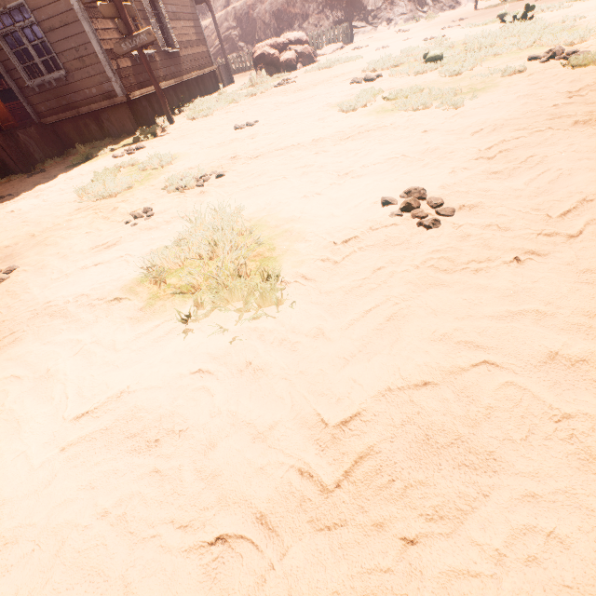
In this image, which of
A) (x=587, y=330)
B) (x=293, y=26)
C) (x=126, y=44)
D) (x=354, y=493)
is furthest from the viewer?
(x=293, y=26)

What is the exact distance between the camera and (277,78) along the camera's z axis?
1231 centimetres

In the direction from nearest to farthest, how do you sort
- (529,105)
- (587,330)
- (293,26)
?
(587,330) < (529,105) < (293,26)

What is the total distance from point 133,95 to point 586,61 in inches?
411

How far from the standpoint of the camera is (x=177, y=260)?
8.25 ft

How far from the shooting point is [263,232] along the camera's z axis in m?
2.72

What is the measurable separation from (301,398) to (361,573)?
0.63 meters

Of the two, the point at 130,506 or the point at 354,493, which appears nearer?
the point at 354,493

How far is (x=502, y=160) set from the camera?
271cm

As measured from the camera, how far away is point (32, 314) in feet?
8.34

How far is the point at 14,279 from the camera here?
3.18m

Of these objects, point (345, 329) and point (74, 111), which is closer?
point (345, 329)

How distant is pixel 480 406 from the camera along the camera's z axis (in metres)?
1.18

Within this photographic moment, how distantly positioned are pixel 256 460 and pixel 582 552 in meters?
1.03

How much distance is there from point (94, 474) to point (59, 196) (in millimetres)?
6284

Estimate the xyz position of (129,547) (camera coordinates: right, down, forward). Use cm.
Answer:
(-62, 92, 110)

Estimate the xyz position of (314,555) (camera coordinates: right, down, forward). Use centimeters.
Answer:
(5, 83, 96)

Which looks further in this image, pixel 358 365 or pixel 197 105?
pixel 197 105

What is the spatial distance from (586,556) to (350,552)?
0.65 meters

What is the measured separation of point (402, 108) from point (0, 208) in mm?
7735

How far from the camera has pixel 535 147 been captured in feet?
9.21

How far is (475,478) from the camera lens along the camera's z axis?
3.38 feet

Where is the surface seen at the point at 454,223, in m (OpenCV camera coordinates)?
(1.13, -0.54, 2.14)
